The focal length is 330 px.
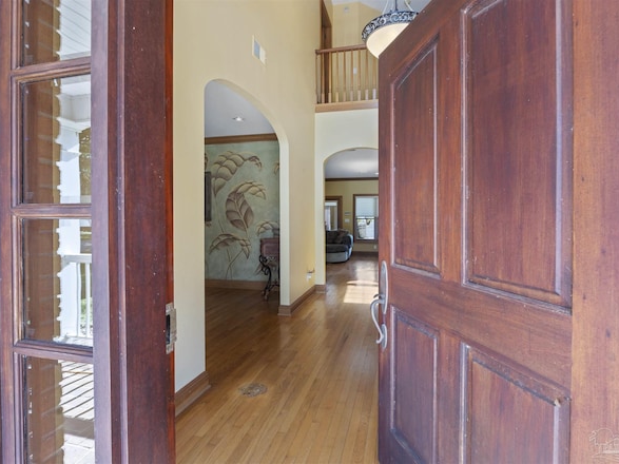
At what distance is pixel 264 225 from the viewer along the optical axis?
5.64 m

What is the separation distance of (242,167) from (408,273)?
483cm

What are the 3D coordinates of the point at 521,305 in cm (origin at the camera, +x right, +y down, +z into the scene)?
(49, 17, 76)

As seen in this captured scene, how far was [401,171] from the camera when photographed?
1.30 meters

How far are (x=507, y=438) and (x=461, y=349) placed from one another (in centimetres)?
23

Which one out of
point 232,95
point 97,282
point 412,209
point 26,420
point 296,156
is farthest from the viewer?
point 296,156

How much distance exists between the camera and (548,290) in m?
0.69

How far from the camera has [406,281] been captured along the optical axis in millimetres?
1253

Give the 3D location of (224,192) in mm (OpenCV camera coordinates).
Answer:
(-1508, -698, 5762)

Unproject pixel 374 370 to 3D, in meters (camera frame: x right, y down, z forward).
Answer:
(0.55, 1.16, 2.73)

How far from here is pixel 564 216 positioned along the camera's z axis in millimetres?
659

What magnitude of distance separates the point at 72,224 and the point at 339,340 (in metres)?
3.05

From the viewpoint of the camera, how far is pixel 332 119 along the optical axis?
5.60 metres

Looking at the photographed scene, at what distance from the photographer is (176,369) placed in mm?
2045

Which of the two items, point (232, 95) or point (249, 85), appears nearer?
point (249, 85)

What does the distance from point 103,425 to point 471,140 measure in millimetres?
1108

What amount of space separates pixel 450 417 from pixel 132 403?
903 millimetres

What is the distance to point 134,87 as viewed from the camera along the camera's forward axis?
644mm

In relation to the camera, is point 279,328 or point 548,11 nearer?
point 548,11

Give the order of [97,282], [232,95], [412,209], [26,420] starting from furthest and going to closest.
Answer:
1. [232,95]
2. [412,209]
3. [26,420]
4. [97,282]

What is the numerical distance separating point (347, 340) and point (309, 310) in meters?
1.17

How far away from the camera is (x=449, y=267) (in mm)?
1000

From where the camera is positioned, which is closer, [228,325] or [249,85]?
[249,85]
